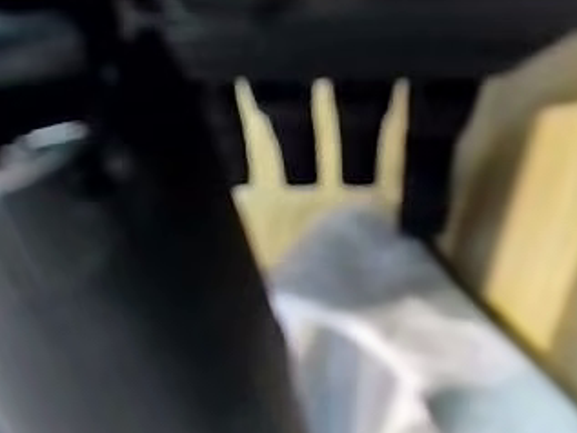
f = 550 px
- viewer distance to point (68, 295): 0.050 meters
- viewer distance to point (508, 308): 0.119 meters
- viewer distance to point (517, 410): 0.099 meters
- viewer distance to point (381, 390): 0.113 meters
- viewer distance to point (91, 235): 0.049 meters
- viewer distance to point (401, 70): 0.073 meters
